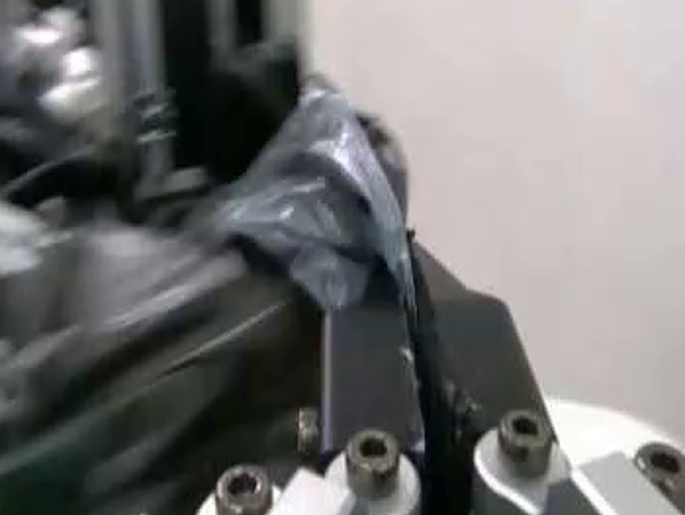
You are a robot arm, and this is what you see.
Depth estimate for the surface at column 664, row 169, please. 446 millimeters.
Depth estimate for the surface at column 502, row 36, please. 546 millimeters.
Find out if the surface at column 574, row 87 is farther than 400 millimeters from the camera Yes.
Give the depth of the surface at column 595, row 114 relative to the camera. 485 millimeters.
Let me check the distance from the surface at column 574, row 87 to the surface at column 588, row 151. 39 millimeters.
So how far away from us is the surface at column 588, row 151 in this picture? 495 millimeters.
Can you estimate how far the surface at column 545, row 198 is from the surface at column 502, row 36? 110 millimeters.
Please tell me the depth of the surface at column 556, row 175 as seen from the camera. 524 millimeters.
